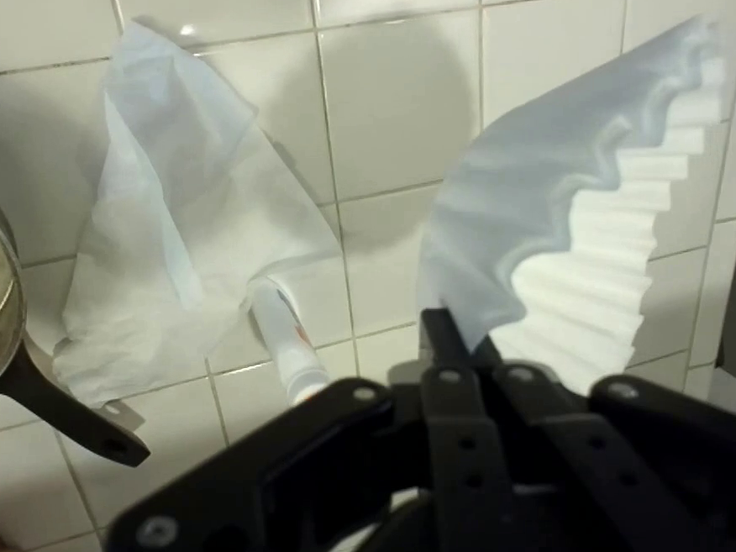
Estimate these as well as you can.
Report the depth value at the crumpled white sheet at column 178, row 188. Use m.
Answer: 0.384 m
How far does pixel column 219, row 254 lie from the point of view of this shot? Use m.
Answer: 0.407 m
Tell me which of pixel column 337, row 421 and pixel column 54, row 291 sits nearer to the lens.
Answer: pixel column 337, row 421
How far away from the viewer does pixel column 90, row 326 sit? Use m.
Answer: 0.386 m
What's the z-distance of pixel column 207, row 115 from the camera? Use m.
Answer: 0.371 m
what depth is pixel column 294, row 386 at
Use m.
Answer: 0.340 m
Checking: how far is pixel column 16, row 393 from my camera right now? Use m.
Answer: 0.352 m
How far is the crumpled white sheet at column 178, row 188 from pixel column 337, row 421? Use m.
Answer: 0.307 m
